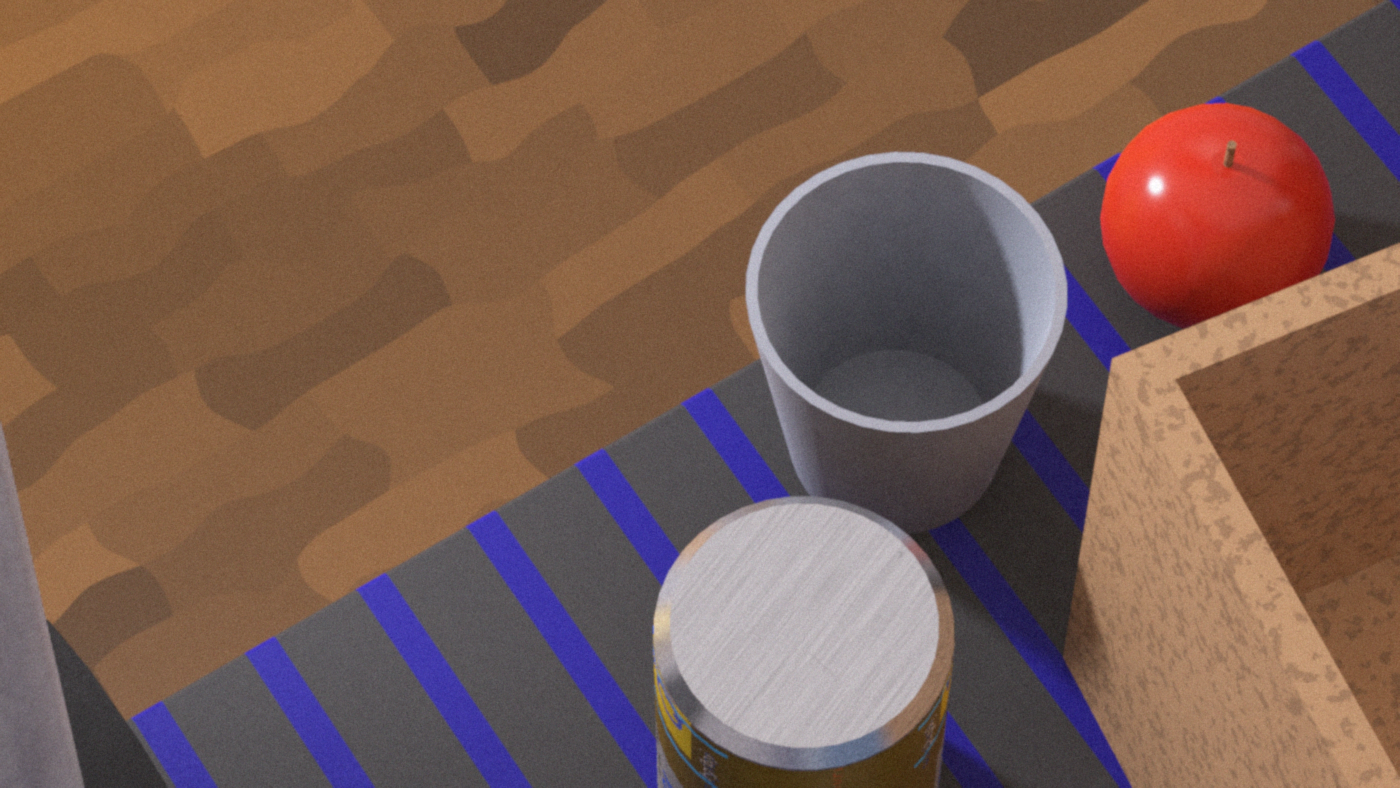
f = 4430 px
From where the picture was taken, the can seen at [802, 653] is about 1.1 m away.
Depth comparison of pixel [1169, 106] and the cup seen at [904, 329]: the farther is pixel [1169, 106].
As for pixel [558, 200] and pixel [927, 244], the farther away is pixel [558, 200].
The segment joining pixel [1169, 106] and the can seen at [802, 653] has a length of 1.3 m.
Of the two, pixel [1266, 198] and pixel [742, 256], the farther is pixel [742, 256].
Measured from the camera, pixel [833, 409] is 1.1 m away.
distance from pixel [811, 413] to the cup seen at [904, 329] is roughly 0.1 m
